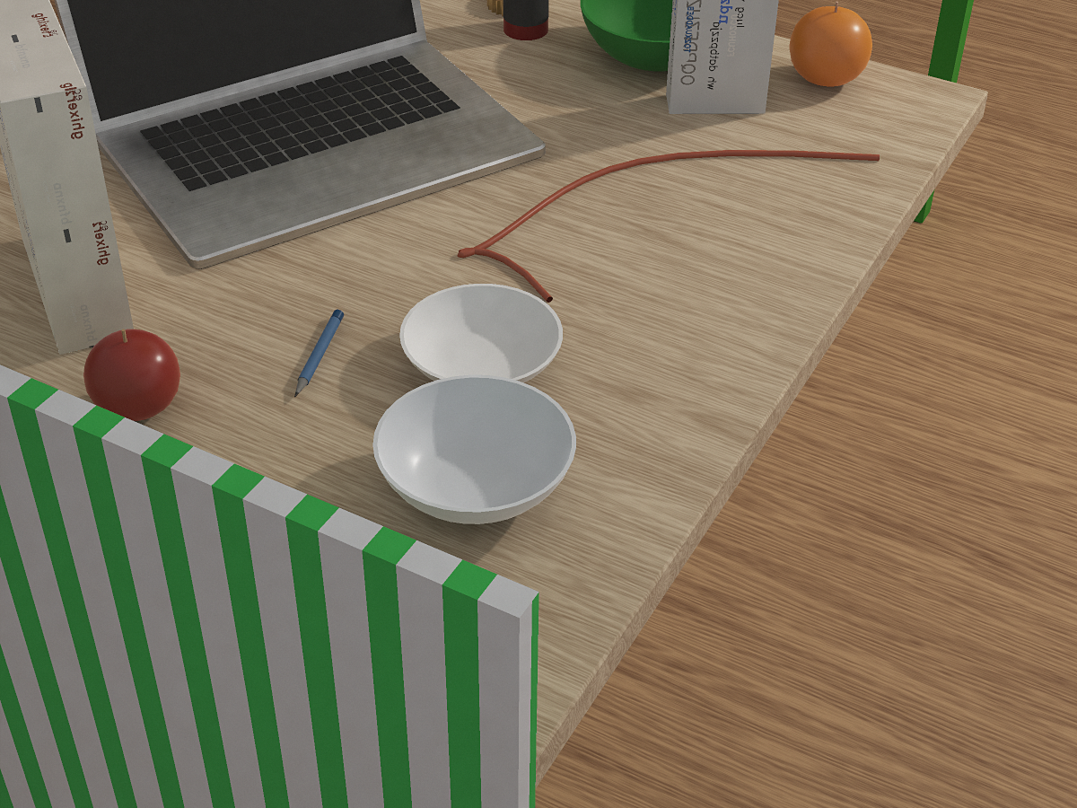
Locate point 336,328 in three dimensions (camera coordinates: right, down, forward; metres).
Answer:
(-0.155, -0.058, 1.229)

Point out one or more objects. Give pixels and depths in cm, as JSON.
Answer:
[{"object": "bowl", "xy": [474, 448], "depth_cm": 113.0}]

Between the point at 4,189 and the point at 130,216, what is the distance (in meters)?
0.121

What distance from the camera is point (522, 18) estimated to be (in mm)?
1567

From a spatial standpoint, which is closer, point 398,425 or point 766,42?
point 398,425

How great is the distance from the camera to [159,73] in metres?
1.434

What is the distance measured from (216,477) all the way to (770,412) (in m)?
0.458

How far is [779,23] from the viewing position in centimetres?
333.9

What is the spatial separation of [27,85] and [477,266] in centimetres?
38.1

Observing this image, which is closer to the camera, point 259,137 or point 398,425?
point 398,425

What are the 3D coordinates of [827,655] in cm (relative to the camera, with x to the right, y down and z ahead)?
(37.1, 32.3, 206.3)

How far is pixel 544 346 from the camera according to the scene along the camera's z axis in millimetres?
1204

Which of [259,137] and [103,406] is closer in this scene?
[103,406]

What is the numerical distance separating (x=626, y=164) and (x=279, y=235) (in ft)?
1.022

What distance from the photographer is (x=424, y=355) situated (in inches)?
47.25

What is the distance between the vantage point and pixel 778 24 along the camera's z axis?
3.336 m

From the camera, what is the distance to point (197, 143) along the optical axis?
1.410 meters

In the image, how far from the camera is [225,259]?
1297mm
